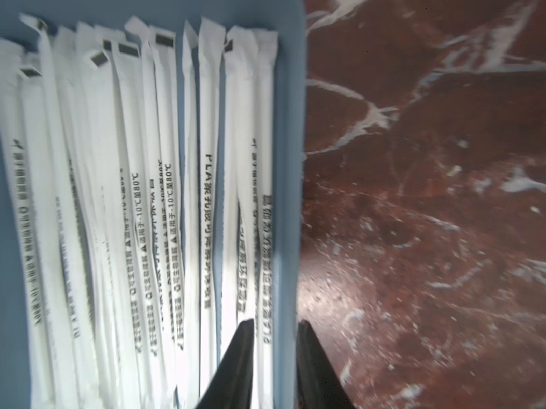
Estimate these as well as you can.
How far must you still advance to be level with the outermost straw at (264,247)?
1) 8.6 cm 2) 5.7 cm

2)

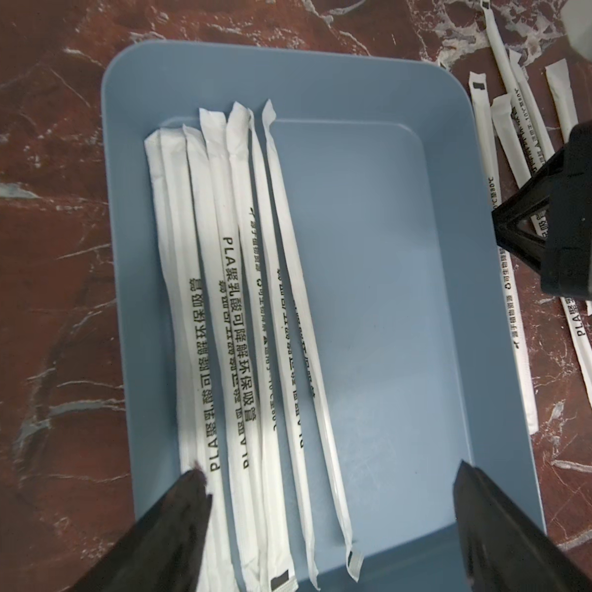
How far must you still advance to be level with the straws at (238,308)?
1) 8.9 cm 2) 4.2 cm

1)

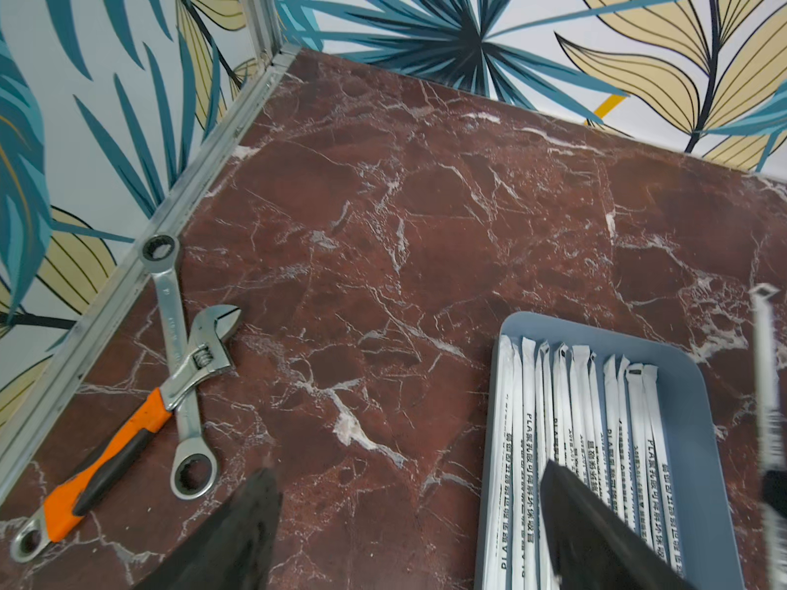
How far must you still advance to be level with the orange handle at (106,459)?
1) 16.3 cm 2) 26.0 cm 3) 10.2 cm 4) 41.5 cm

3)

